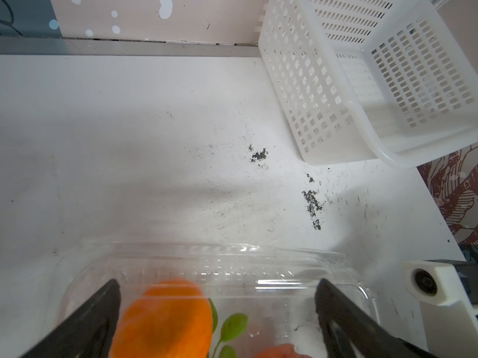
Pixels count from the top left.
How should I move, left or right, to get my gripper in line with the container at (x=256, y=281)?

The answer is right.

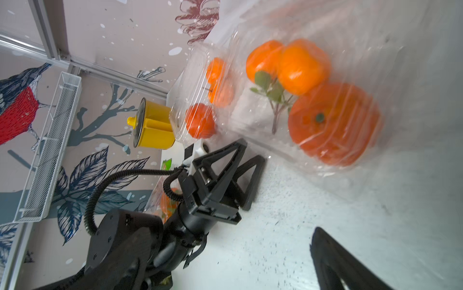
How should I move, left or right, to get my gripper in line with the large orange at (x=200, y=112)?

The answer is left.

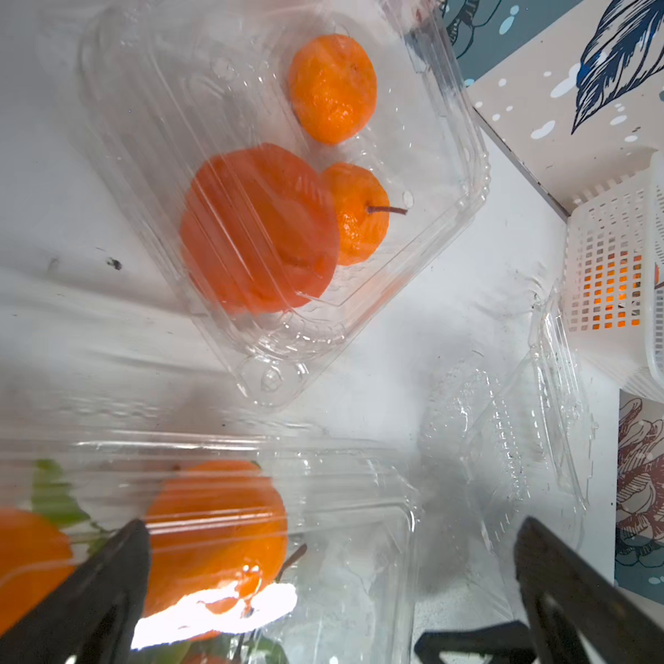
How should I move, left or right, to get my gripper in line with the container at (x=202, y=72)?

The answer is left.

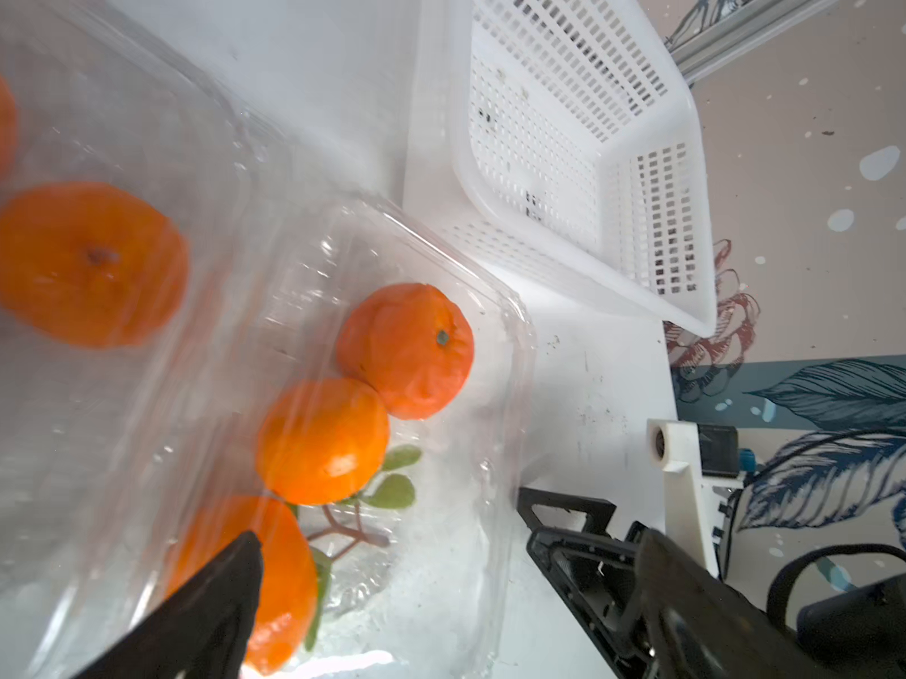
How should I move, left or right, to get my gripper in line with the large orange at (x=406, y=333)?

The answer is left.

